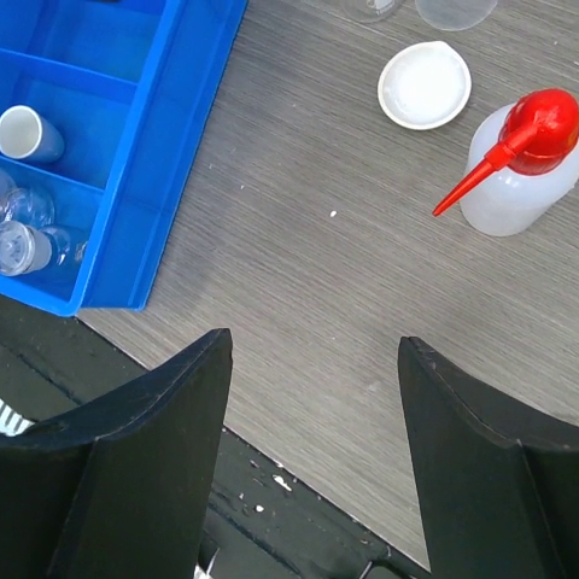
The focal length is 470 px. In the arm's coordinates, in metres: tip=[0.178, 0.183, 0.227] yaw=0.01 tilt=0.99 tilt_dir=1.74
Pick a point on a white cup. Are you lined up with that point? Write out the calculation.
White cup: at (25, 138)
Going straight down, the gripper lands at: (384, 340)
Error right in the image ≈ -0.290 m
Error up in the image ≈ 0.165 m
Image right, in the arm's axes = (cos(yaw), sin(yaw)) = (cos(0.01), sin(0.01)) = (1.000, 0.010)
Image up, in the arm's axes = (-sin(yaw), cos(yaw)) = (-0.010, 1.000)
Move = error right * image right + error up * image up = -0.290 * (1.000, 0.010) + 0.165 * (-0.010, 1.000) = (-0.292, 0.162) m
Goal = tip + move = (0.178, 0.183) + (-0.292, 0.162) = (-0.114, 0.345) m
Distance to move = sqrt((-0.292)^2 + 0.162^2) = 0.334 m
Lined up (within 0.02 m)? 0.334 >= 0.02, so no
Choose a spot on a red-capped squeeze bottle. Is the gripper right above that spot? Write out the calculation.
Red-capped squeeze bottle: at (527, 150)
Going straight down, the gripper lands at: (384, 340)
Error right in the image ≈ 0.080 m
Error up in the image ≈ 0.087 m
Image right, in the arm's axes = (cos(yaw), sin(yaw)) = (cos(0.01), sin(0.01)) = (1.000, 0.010)
Image up, in the arm's axes = (-sin(yaw), cos(yaw)) = (-0.010, 1.000)
Move = error right * image right + error up * image up = 0.080 * (1.000, 0.010) + 0.087 * (-0.010, 1.000) = (0.079, 0.088) m
Goal = tip + move = (0.178, 0.183) + (0.079, 0.088) = (0.257, 0.271) m
Distance to move = sqrt(0.079^2 + 0.088^2) = 0.118 m
Lined up (within 0.02 m)? 0.118 >= 0.02, so no
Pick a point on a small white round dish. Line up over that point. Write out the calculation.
Small white round dish: at (425, 83)
Going straight down, the gripper lands at: (384, 340)
Error right in the image ≈ 0.034 m
Error up in the image ≈ 0.189 m
Image right, in the arm's axes = (cos(yaw), sin(yaw)) = (cos(0.01), sin(0.01)) = (1.000, 0.010)
Image up, in the arm's axes = (-sin(yaw), cos(yaw)) = (-0.010, 1.000)
Move = error right * image right + error up * image up = 0.034 * (1.000, 0.010) + 0.189 * (-0.010, 1.000) = (0.032, 0.189) m
Goal = tip + move = (0.178, 0.183) + (0.032, 0.189) = (0.210, 0.372) m
Distance to move = sqrt(0.032^2 + 0.189^2) = 0.192 m
Lined up to begin with (within 0.02 m)? 0.192 >= 0.02, so no
